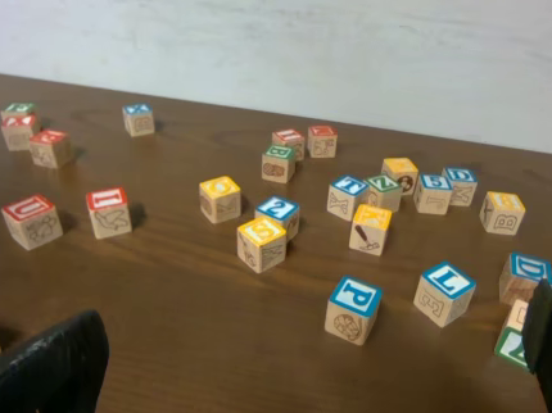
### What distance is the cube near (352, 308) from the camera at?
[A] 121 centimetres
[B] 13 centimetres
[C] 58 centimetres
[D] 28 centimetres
[D]

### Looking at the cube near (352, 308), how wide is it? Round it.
3 centimetres

